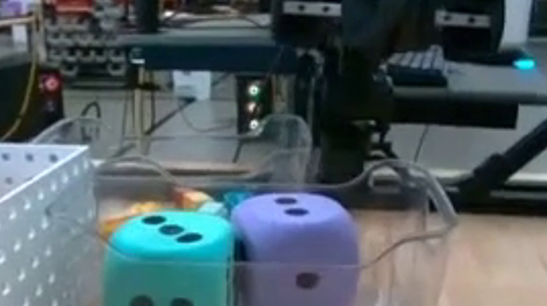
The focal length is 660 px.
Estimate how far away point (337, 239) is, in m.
0.46
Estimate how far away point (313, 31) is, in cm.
55.1
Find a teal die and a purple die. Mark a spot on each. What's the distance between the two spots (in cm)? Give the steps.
Teal die: at (166, 270), depth ~ 41.4 cm
Purple die: at (294, 227), depth ~ 45.5 cm
Difference in the image plane ~ 9.0 cm
Depth difference = 45.5 - 41.4 = 4.1 cm
Straight-line distance = sqrt(difference in the image plane**2 + depth difference**2) = sqrt(9.0**2 + 4.1**2) = 9.9 cm
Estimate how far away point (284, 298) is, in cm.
44.8
